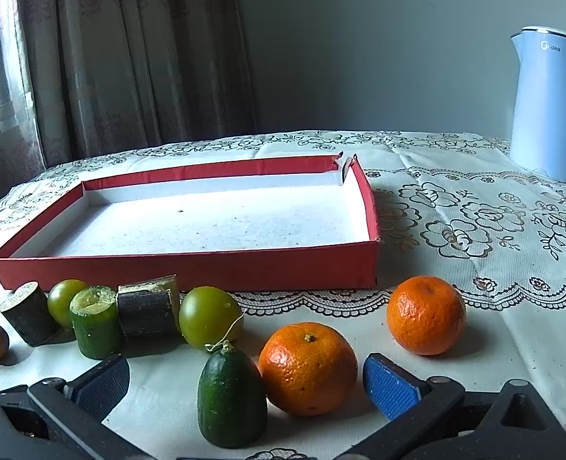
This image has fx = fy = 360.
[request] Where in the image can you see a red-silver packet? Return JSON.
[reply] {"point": null}
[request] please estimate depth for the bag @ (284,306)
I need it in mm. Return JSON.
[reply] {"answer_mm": null}
[request] Is an empty red tray visible? Return JSON.
[reply] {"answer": true}
[request] Which is closer: the spot at (8,370), the spot at (70,73)? Return JSON.
[reply] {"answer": "spot at (8,370)"}
